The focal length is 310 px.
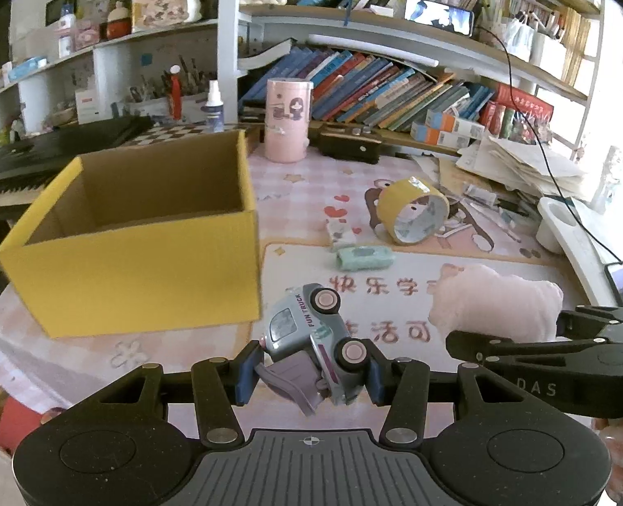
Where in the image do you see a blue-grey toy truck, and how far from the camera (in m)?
(312, 338), 0.124 m

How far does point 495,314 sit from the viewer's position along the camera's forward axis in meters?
0.159

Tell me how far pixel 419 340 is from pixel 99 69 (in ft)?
3.172

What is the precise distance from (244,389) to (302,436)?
0.159 ft

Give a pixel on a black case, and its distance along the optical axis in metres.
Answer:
(349, 143), 0.591 metres

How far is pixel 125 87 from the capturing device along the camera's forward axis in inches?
28.50

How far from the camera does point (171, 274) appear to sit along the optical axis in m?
0.218

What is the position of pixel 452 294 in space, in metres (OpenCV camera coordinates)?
(0.095, 0.027, 0.190)

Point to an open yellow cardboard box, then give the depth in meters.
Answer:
(148, 244), 0.195 meters

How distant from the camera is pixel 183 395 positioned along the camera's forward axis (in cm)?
8.5

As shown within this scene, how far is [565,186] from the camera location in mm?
445

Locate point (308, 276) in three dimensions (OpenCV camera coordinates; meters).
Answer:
(-0.003, 0.025, 0.331)

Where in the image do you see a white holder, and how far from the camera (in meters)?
(558, 223), 0.379 meters

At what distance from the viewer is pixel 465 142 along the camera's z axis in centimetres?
66.2

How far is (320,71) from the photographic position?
2.084 feet

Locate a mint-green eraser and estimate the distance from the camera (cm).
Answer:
(365, 258), 33.6 cm

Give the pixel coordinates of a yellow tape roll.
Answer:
(412,211)

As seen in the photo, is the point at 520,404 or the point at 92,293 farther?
the point at 92,293

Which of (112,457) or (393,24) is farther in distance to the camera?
(393,24)

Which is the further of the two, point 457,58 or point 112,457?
point 457,58

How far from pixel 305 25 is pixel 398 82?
326mm

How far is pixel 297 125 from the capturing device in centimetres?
53.4

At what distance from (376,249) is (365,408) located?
186mm
